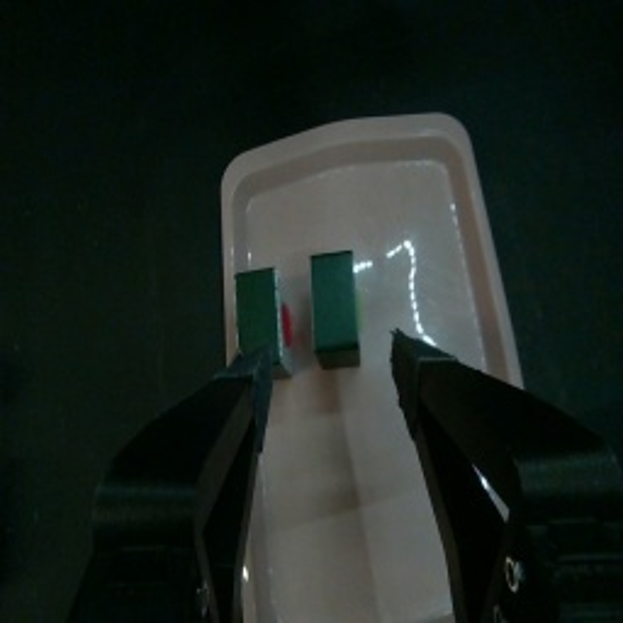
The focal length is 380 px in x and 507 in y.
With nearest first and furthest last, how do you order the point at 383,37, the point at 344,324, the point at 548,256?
the point at 344,324, the point at 548,256, the point at 383,37

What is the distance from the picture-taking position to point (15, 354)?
23.8cm

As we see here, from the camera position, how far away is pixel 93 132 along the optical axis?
0.888 feet

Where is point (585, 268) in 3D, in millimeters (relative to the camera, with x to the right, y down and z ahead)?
(156, -18, 217)

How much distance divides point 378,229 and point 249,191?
0.083 m

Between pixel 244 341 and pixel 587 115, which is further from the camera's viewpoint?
pixel 587 115

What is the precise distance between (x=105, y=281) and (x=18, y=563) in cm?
12.7

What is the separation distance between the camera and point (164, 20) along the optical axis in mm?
290

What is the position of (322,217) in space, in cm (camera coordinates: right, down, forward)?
(0.5, -4.2, 23.6)

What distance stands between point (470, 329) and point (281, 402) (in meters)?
0.109

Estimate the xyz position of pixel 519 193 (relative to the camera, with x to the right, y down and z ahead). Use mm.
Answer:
(125, -53, 231)

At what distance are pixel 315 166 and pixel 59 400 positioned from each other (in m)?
0.189

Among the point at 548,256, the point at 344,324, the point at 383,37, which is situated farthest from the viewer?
the point at 383,37

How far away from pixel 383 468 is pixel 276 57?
219 millimetres

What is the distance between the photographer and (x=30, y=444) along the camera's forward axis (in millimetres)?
223

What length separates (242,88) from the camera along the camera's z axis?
0.267 m

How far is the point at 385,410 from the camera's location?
205 mm

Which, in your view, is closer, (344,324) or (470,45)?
(344,324)

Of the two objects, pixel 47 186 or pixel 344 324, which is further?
pixel 47 186

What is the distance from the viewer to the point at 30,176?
0.877 feet

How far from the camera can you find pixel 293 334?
0.718 feet

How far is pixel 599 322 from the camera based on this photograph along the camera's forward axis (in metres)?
0.209

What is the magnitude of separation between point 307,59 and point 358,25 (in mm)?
42
